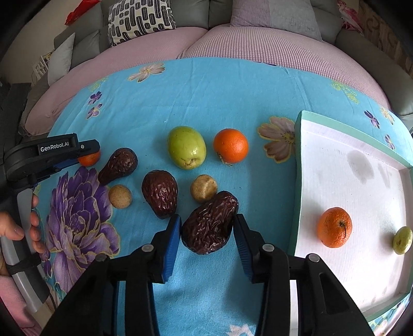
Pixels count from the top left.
Which is farther from the spot the photo was taken from, the blue floral blanket at (219, 98) or the wrinkled dark brown fruit at (209, 222)?

The blue floral blanket

Estimate the true distance between point (190, 58) and the wrinkled dark brown fruit at (209, 222). Give it in centimetres.

34.1 cm

distance from point (249, 137) to the blue floral blanket at (219, 98)? Give it in centimetres.

8.2 cm

